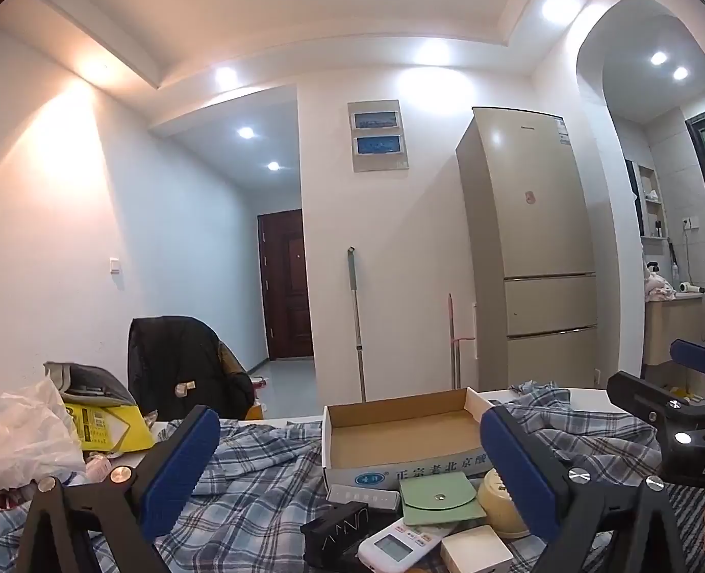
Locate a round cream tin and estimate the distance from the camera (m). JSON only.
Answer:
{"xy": [498, 503], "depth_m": 0.191}

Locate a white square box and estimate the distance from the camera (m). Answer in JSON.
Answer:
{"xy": [475, 553], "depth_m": 0.158}

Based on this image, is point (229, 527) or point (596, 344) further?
point (596, 344)

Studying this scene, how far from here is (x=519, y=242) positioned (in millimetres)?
1211

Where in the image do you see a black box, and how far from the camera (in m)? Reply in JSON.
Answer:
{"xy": [336, 530], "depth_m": 0.183}

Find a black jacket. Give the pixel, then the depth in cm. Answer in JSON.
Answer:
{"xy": [182, 364], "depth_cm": 130.0}

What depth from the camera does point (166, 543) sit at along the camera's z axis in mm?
170

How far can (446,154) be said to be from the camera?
1.73 metres

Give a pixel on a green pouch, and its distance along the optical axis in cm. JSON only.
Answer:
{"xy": [440, 497], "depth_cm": 23.2}

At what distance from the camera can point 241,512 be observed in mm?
239

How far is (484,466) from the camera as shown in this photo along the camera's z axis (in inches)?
11.59

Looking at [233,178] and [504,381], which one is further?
[233,178]

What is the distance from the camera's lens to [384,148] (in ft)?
5.76

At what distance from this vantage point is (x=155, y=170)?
82.16 inches

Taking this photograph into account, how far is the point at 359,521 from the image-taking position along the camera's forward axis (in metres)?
0.21

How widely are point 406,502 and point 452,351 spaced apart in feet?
4.36

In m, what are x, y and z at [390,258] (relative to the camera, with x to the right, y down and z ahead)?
(0.212, -0.156, 1.749)

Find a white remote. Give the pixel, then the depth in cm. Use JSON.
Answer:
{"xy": [396, 543], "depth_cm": 17.4}

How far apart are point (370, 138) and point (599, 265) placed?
1.55 metres

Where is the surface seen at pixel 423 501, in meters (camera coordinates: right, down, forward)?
(0.065, 0.192, 0.228)

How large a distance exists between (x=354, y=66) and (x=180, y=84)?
1.21 m

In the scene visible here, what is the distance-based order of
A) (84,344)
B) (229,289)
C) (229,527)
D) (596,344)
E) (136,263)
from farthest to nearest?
(229,289) → (136,263) → (84,344) → (596,344) → (229,527)

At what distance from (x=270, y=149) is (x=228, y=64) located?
1.45 meters
